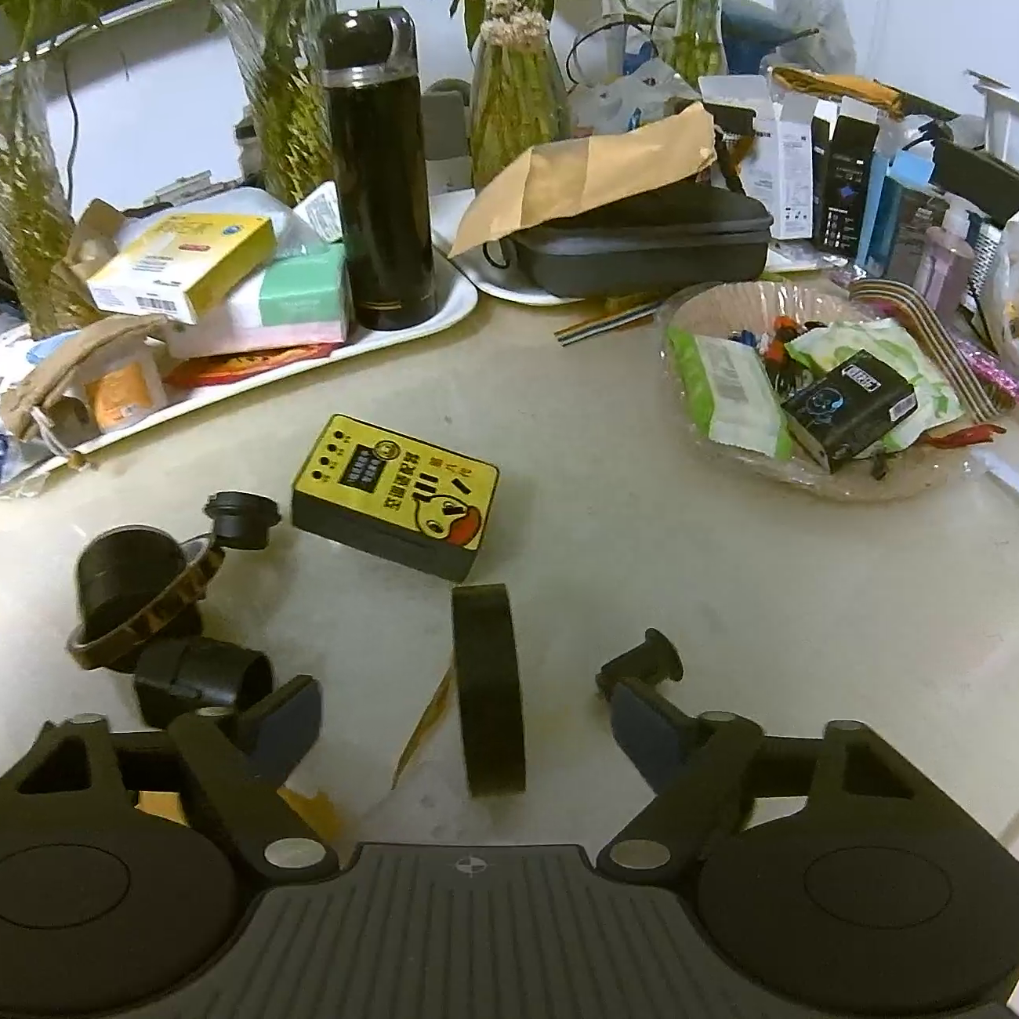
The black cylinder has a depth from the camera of 0.20 metres.
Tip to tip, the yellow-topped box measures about 0.09 metres.
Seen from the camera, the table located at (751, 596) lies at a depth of 0.26 metres.
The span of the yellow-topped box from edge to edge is 0.06 metres.
